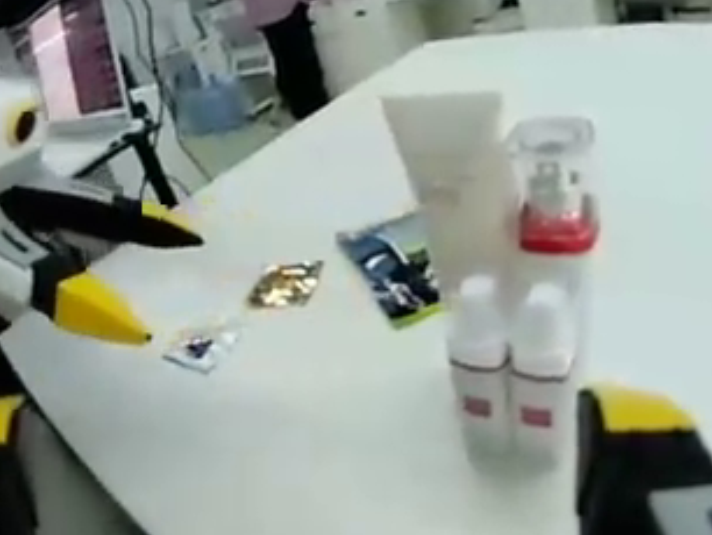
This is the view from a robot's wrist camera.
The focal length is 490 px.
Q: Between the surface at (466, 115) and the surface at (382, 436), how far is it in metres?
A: 0.195
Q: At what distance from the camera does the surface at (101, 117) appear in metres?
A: 0.664
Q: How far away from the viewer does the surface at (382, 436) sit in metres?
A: 0.291
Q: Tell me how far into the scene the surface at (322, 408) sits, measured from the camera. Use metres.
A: 0.322
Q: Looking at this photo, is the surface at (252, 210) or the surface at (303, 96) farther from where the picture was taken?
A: surface at (303, 96)
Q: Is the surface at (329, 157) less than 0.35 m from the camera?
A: no
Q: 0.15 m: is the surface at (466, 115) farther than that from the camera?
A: yes
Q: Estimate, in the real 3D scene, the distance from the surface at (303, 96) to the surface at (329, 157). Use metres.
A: 2.591
